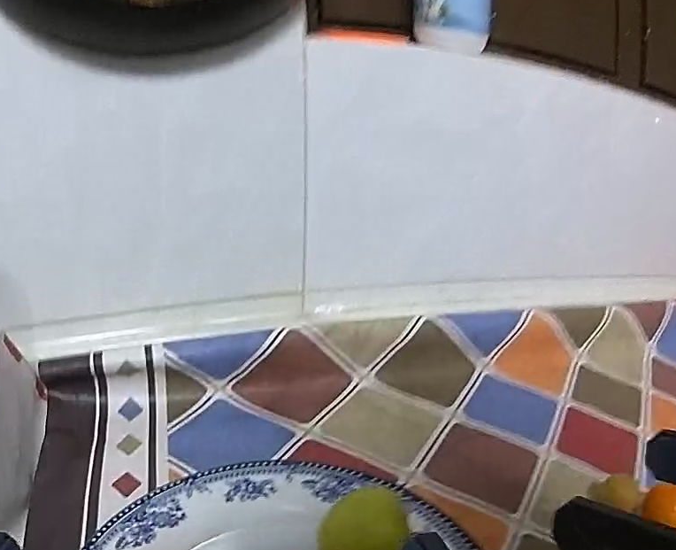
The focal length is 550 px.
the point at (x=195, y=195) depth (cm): 35.6
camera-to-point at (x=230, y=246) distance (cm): 37.9
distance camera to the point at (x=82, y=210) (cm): 33.1
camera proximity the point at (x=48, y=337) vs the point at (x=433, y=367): point at (x=48, y=337)
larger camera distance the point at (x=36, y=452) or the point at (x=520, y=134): point at (x=520, y=134)
